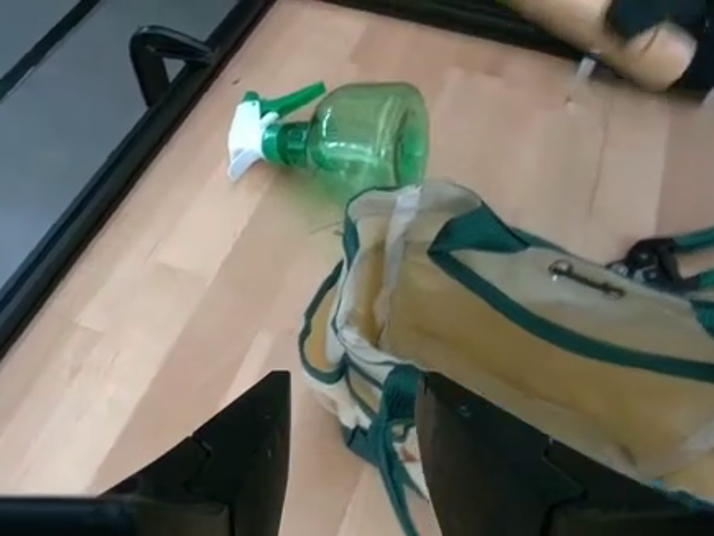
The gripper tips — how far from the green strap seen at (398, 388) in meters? 0.064 m
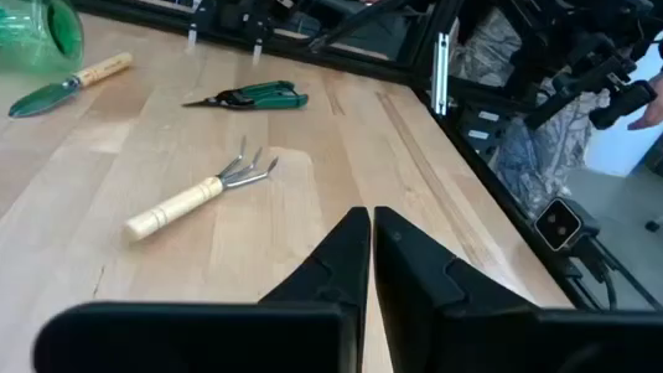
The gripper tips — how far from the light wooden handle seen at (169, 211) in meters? 0.231 m
